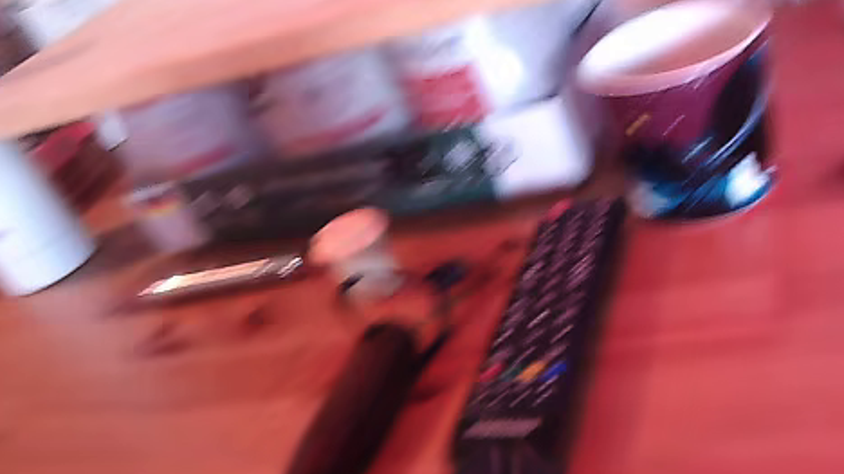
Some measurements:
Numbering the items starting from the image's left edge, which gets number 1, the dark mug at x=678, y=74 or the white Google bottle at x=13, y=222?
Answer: the white Google bottle
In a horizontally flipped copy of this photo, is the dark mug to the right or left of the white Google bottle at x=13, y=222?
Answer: left
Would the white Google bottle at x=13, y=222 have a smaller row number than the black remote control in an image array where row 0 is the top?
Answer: yes
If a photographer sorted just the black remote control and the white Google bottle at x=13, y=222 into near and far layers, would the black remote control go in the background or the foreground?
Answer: the foreground
